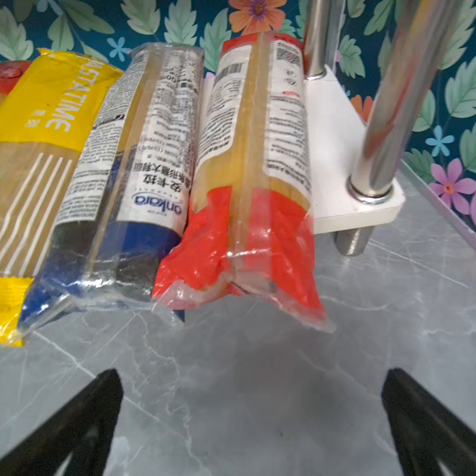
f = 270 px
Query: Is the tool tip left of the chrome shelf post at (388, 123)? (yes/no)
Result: yes
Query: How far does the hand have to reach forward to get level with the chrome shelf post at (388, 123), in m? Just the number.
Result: 0.085
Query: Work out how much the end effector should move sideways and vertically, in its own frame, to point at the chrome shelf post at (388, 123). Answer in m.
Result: right by 0.074; up by 0.073
